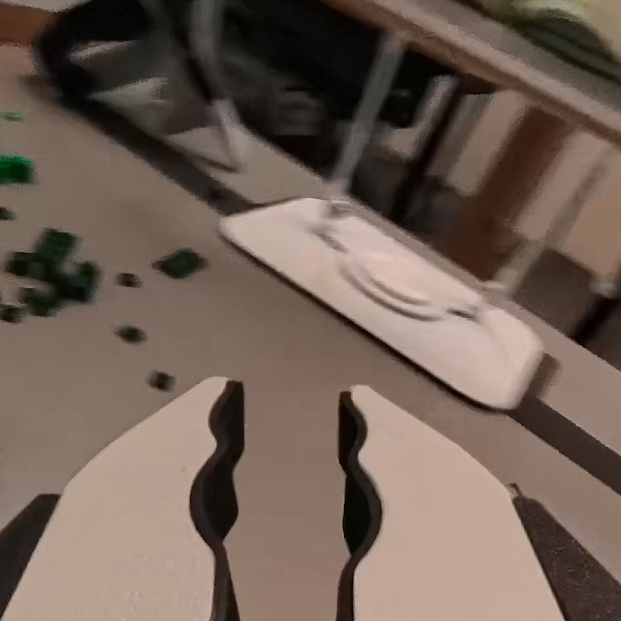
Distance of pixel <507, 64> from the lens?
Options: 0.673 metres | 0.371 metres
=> 0.371 metres
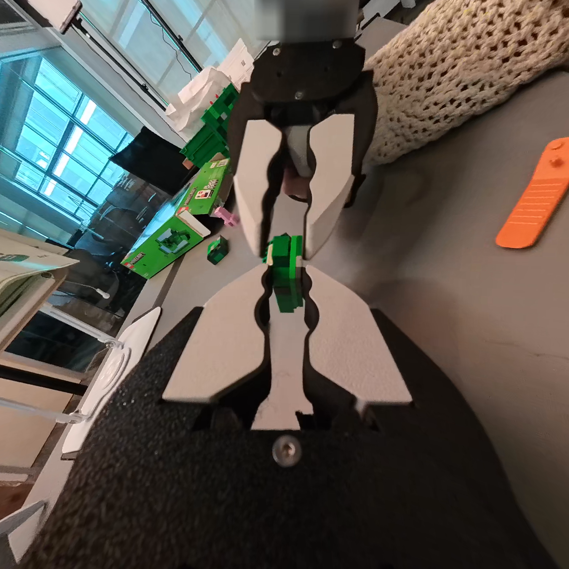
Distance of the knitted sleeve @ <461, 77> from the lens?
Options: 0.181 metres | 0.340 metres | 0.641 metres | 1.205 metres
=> 0.181 metres
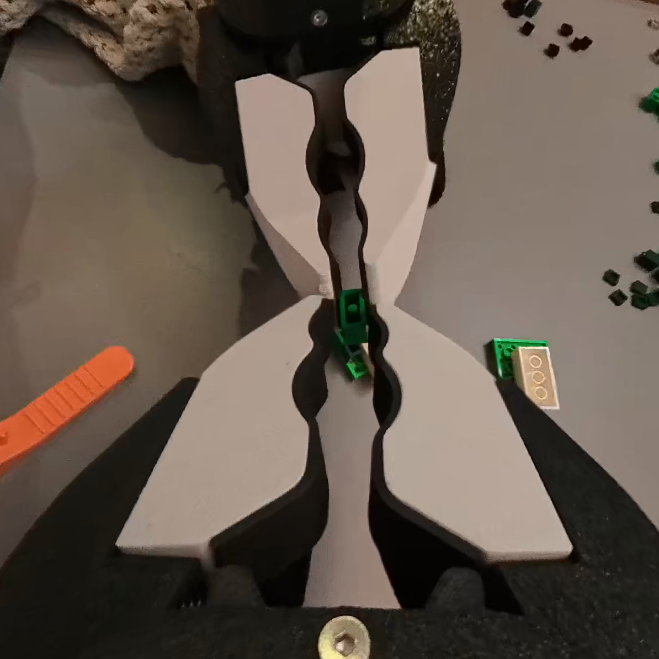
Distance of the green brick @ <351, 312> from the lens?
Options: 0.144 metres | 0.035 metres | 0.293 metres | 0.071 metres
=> 0.144 metres
